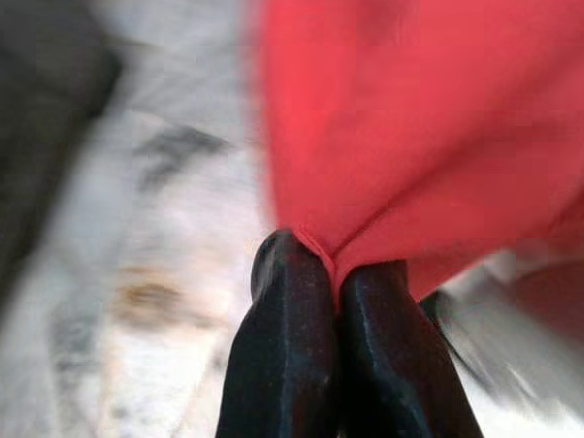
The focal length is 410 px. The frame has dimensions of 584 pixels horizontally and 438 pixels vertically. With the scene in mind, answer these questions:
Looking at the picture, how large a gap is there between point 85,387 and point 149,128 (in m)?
0.543

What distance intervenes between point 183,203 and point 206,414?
394mm

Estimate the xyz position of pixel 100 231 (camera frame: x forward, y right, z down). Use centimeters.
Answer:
(85.4, -40.4, 2.7)

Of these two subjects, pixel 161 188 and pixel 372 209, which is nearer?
pixel 372 209

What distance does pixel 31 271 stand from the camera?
2.928 feet

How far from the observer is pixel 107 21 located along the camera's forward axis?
2.582ft

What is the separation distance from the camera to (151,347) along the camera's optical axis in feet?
2.539

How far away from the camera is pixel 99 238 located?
2.796ft

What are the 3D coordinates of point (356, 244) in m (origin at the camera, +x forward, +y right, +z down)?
(0.069, 0.011, 0.004)

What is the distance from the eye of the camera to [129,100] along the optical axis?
2.914ft

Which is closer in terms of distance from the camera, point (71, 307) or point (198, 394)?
point (198, 394)

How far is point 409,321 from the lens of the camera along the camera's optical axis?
0.202 feet

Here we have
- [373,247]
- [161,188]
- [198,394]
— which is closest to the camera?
[373,247]

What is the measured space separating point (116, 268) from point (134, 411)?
278 millimetres

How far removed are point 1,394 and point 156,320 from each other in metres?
0.408

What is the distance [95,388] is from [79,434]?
0.094 m

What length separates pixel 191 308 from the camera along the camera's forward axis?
76.5cm

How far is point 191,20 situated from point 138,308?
0.614 meters

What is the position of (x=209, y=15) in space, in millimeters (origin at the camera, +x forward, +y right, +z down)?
(855, -174, -431)

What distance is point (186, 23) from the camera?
871 mm

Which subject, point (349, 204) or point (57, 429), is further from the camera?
point (57, 429)

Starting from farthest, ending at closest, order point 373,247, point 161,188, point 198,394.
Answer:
point 161,188 → point 198,394 → point 373,247

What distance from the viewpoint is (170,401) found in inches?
29.02
